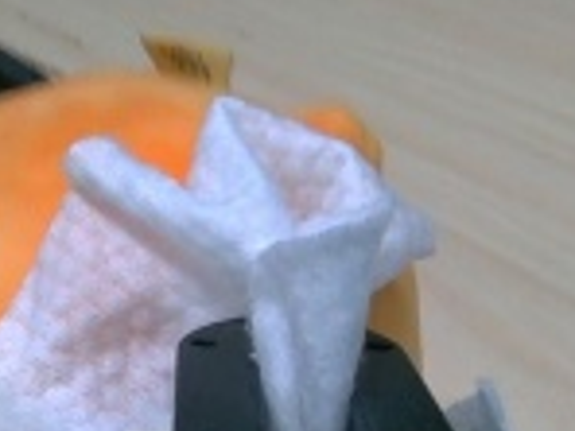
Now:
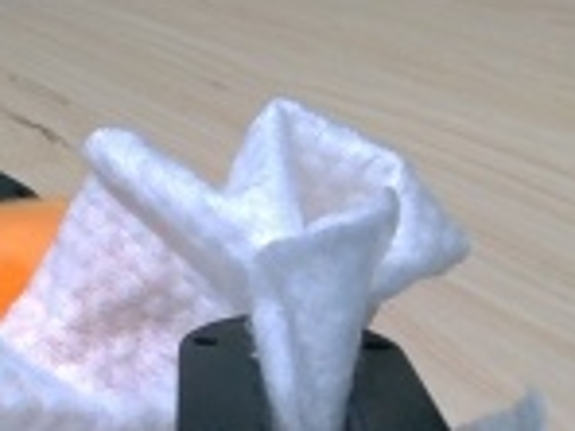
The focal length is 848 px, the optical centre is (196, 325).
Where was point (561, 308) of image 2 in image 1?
out of view
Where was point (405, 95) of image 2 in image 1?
[440, 52]
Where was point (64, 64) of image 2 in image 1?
[78, 4]
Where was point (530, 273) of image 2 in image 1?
[572, 243]
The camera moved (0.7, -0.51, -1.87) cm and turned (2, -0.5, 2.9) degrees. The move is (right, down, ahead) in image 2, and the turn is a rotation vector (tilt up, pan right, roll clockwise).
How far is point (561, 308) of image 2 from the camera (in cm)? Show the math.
Same point in image 1: out of view, so can't triangulate
Depth ~ 26.7 cm
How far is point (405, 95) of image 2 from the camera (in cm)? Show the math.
Same point in image 1: (440, 52)
Lens distortion: small
Without the rotation = (440, 52) rotated by (-2, 0.5, -2.9) degrees = (432, 72)
Shift in x = 432 - 405 = 27 px
Pixels from centre = 432 - 196 = 236 px
Depth = (focal length * move right - pixels from centre * move ahead) / shift = (848 * 0.7 - 236 * (-1.87)) / 27 = (593.6 - (-441.32)) / 27 = 1034.92 / 27 = 38.3 cm
